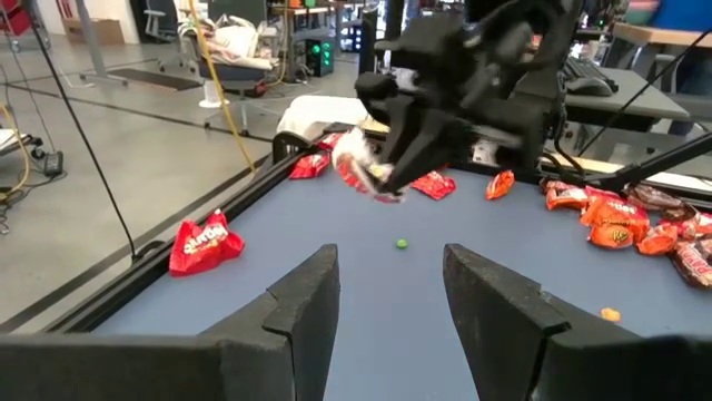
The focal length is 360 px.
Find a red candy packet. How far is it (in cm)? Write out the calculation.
Location: (208, 245)
Edges: (196, 224), (210, 269)
Size in the image = √((210 − 196)² + (269 − 224)²) = 47 px
Actual size ≈ 5.3 cm
Distance = focal length × actual size ÷ size in the image = 360 × 5.3 ÷ 47 = 40.6 cm
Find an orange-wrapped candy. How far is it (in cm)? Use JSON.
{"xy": [501, 184], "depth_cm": 57.2}
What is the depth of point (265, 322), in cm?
6.2
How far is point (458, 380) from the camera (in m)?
0.296
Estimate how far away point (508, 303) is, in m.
0.068
